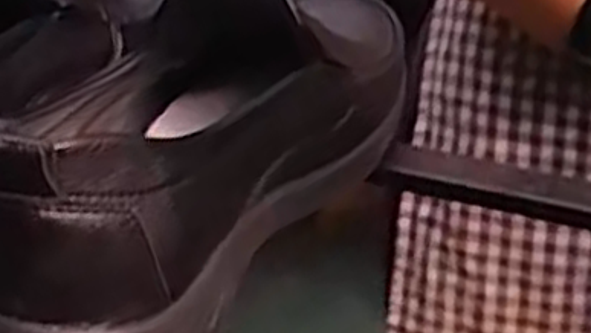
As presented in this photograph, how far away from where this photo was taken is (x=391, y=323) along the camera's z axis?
818 mm

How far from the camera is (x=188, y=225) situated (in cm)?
33.6

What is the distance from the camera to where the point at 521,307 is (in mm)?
772

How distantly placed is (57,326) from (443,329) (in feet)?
1.718

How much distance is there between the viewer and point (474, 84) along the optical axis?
29.87 inches

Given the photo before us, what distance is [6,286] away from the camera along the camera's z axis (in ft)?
1.011

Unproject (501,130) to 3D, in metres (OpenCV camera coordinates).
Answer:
(0.142, -0.025, 0.742)

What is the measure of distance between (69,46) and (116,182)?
0.145 m

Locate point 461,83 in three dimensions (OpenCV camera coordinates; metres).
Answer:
(0.119, -0.060, 0.766)

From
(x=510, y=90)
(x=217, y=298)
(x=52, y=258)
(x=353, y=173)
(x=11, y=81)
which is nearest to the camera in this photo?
(x=52, y=258)

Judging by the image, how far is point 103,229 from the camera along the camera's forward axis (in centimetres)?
30.6

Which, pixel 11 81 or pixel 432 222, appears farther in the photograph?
pixel 432 222

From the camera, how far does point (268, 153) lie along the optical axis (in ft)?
1.237

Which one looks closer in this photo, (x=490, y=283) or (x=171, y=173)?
(x=171, y=173)

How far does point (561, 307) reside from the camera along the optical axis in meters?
0.766

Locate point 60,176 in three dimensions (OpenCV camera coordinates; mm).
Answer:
(-67, 3, 295)

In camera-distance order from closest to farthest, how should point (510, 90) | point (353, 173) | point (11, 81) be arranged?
point (11, 81) → point (353, 173) → point (510, 90)

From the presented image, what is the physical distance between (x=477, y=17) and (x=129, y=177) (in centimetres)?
48.5

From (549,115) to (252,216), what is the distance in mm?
395

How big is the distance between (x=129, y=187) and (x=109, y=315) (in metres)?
0.040

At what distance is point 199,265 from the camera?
0.349 metres

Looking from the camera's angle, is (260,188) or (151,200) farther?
(260,188)
